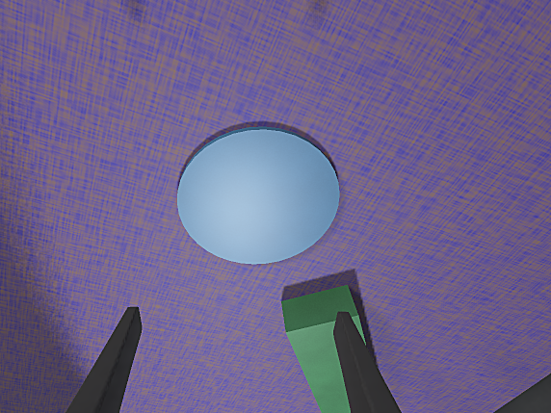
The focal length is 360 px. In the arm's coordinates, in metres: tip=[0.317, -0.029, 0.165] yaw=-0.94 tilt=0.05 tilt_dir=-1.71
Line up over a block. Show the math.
Block: pixel (319, 346)
Going straight down, the gripper lands at: (235, 175)
Error right in the image ~ 0.060 m
Error up in the image ~ -0.127 m
Image right, in the arm's axes = (cos(yaw), sin(yaw)) = (cos(-0.94), sin(-0.94)) = (0.590, -0.808)
Image up, in the arm's axes = (-sin(yaw), cos(yaw)) = (0.808, 0.590)
Move = error right * image right + error up * image up = 0.060 * (0.590, -0.808) + (-0.127) * (0.808, 0.590) = (-0.067, -0.123) m
Target = tip + move = (0.317, -0.029) + (-0.067, -0.123) = (0.250, -0.152) m
Distance to move = sqrt((-0.067)**2 + (-0.123)**2) = 0.140 m
Lined up to begin with (within 0.02 m)? 0.140 >= 0.02, so no
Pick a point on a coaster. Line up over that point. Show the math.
Coaster: pixel (258, 195)
Going straight down, the gripper lands at: (235, 175)
Error right in the image ~ 0.014 m
Error up in the image ~ -0.014 m
Image right, in the arm's axes = (cos(yaw), sin(yaw)) = (cos(-0.94), sin(-0.94)) = (0.590, -0.808)
Image up, in the arm's axes = (-sin(yaw), cos(yaw)) = (0.808, 0.590)
Move = error right * image right + error up * image up = 0.014 * (0.590, -0.808) + (-0.014) * (0.808, 0.590) = (-0.003, -0.020) m
Target = tip + move = (0.317, -0.029) + (-0.003, -0.020) = (0.314, -0.049) m
Distance to move = sqrt((-0.003)**2 + (-0.020)**2) = 0.02022 m
Lined up to begin with (within 0.02 m)? 0.02022 >= 0.02, so no
